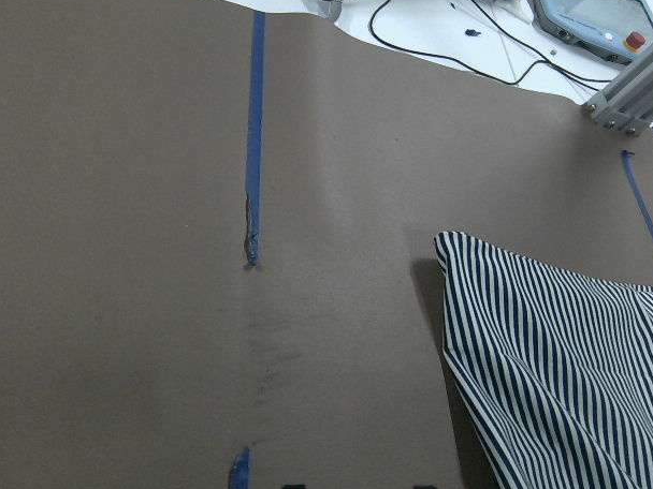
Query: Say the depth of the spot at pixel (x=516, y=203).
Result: 0.436 metres from the camera.
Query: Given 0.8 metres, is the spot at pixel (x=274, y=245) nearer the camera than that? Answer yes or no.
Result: Yes.
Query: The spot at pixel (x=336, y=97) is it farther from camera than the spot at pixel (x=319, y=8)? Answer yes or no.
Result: No.
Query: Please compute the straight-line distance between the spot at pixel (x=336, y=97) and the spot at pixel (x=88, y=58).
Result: ~0.188 metres
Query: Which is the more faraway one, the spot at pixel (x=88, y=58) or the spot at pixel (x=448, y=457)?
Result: I think the spot at pixel (x=88, y=58).
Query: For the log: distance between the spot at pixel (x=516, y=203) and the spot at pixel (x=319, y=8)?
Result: I'd say 0.384 metres.
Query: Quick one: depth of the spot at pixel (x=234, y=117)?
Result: I'd say 0.367 metres.
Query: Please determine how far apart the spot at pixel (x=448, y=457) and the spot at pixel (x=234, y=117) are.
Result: 0.271 metres
